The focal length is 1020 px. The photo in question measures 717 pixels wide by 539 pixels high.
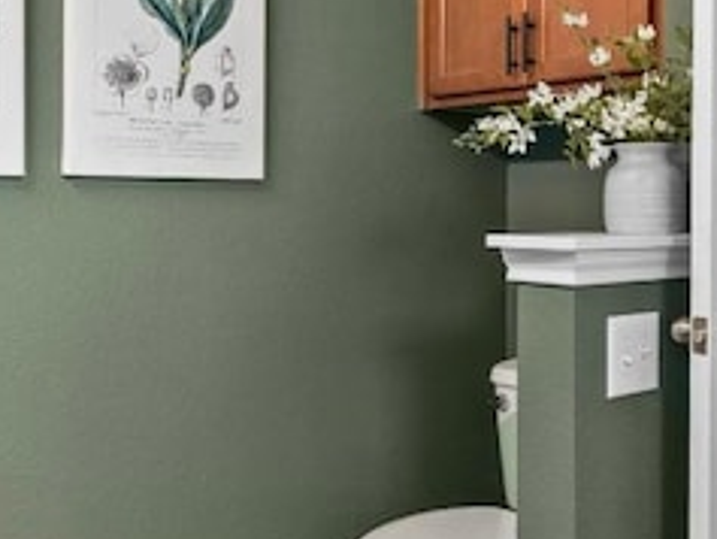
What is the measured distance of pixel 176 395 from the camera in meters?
2.17

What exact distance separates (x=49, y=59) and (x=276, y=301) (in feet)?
2.29

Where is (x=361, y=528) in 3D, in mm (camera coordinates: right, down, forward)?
(15, 614, 2465)

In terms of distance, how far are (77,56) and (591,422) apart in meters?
1.17

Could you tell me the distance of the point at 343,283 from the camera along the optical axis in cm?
242

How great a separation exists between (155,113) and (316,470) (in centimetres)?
89

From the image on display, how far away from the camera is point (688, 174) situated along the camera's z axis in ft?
5.78

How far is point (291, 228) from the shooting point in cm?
233

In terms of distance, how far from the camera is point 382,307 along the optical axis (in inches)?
97.9

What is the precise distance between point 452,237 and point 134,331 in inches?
34.4

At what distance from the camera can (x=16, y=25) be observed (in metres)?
1.90

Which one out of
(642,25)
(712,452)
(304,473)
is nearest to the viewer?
(712,452)

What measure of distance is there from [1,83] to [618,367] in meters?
1.19

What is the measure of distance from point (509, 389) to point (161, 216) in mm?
864

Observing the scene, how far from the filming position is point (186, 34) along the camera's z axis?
6.93ft

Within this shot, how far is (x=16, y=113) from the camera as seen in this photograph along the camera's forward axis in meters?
1.92

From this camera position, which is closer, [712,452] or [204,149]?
[712,452]

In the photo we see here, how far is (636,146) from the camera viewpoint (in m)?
1.71

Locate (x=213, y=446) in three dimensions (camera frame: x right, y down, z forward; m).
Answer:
(-0.30, 0.37, 2.23)

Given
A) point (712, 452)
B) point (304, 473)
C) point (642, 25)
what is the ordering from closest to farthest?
point (712, 452) < point (642, 25) < point (304, 473)

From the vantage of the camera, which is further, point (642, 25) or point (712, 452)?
point (642, 25)

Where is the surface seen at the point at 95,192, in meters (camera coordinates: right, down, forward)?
(-0.50, -0.15, 2.05)

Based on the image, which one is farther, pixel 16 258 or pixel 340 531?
pixel 340 531
